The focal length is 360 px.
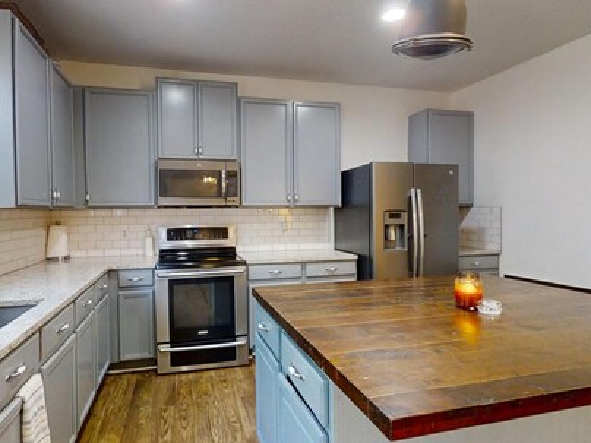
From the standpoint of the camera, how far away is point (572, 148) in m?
3.21

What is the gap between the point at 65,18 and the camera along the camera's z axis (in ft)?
7.62

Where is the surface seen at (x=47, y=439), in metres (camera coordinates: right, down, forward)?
(-0.98, 0.86, 1.32)

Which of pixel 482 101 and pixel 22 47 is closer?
pixel 22 47

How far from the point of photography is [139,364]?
286 centimetres

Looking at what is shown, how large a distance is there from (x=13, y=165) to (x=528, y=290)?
267 cm

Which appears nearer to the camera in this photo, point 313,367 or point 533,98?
point 313,367

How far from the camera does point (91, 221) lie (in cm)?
317

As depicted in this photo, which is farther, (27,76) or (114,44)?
(114,44)

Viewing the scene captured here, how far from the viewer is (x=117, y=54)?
2.94 m

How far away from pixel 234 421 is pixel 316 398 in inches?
54.0

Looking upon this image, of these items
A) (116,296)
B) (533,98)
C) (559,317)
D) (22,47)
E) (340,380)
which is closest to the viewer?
(340,380)

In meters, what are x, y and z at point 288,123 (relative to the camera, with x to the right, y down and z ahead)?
(-0.09, -0.95, 3.47)

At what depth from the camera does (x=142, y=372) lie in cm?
286

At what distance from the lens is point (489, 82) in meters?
3.96

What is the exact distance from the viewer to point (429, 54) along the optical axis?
4.67ft

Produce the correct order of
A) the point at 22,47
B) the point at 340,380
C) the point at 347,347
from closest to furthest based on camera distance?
the point at 340,380, the point at 347,347, the point at 22,47

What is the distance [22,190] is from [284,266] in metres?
2.06

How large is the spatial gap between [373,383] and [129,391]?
238 cm

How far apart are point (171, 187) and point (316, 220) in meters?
1.60

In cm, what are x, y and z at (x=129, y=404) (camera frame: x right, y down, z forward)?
(-116, 126, 238)

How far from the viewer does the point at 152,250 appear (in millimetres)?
3292

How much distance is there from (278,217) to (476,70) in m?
2.42
